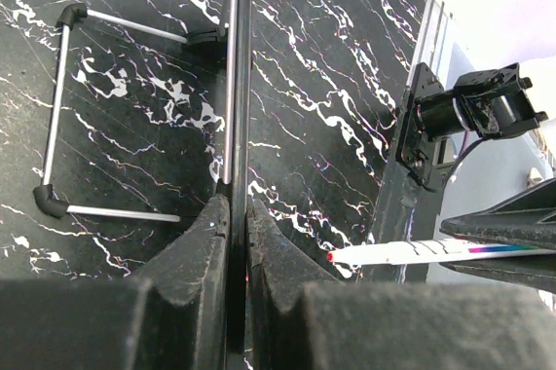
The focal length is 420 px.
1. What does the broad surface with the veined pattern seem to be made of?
It seems to be made of marble or a marble-look material.
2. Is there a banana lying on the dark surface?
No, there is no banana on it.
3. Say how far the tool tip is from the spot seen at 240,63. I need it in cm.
5.1
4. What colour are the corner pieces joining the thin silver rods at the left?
Black
